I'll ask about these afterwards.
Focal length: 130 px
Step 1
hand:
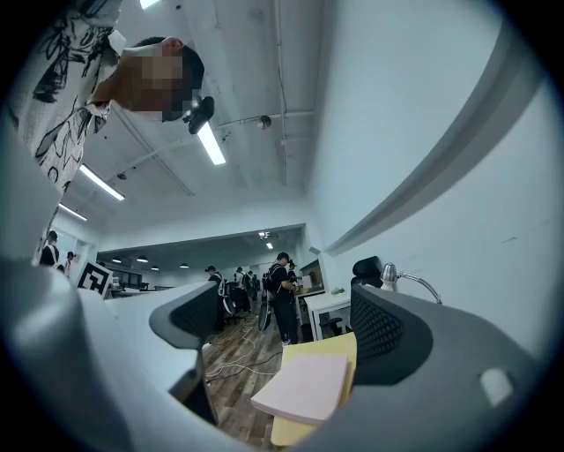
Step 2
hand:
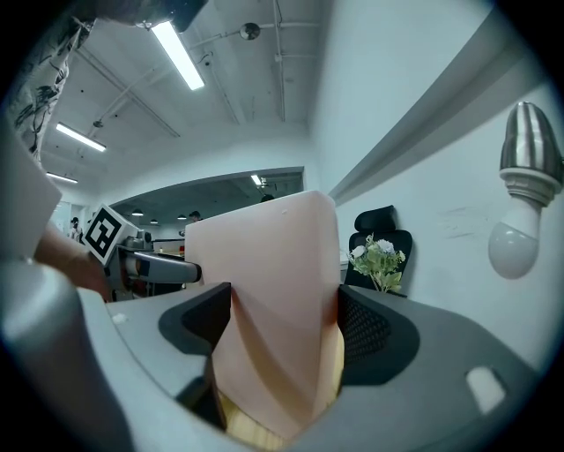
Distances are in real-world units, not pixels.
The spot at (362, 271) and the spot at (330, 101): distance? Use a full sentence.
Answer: The distance of the spot at (362, 271) from the spot at (330, 101) is about 5.0 ft.
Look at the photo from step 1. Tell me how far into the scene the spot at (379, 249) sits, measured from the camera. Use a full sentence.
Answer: Looking through the camera, the spot at (379, 249) is about 3.4 ft away.
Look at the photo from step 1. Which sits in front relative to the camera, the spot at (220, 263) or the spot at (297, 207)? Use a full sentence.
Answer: The nearer to the camera, of the spot at (220, 263) and the spot at (297, 207), is the spot at (297, 207).
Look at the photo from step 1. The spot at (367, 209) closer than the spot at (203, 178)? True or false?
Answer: true
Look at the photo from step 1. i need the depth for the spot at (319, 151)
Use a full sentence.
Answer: Along the camera's viewing axis, the spot at (319, 151) is 5.6 ft out.
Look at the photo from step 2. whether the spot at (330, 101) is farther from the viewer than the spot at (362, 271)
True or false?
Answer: true
